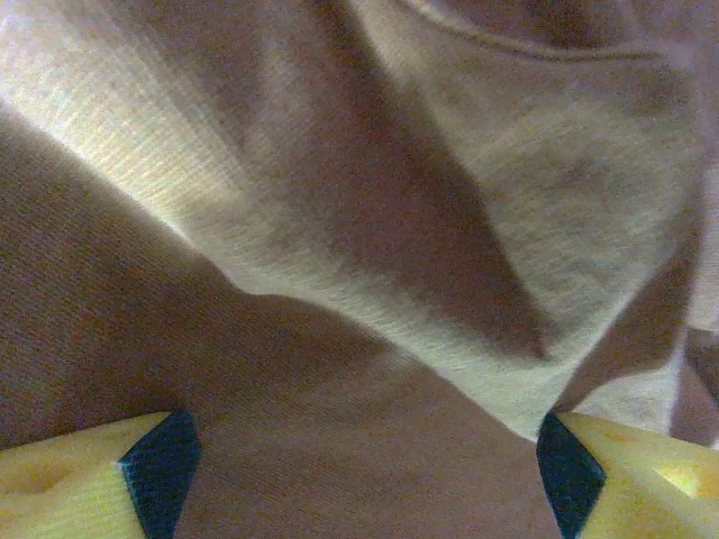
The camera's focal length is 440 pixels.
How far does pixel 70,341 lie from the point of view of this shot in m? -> 0.078 m
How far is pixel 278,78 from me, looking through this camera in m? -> 0.075 m
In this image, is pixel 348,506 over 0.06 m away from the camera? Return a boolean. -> true
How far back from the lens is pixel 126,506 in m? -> 0.073 m
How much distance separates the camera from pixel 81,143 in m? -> 0.071 m
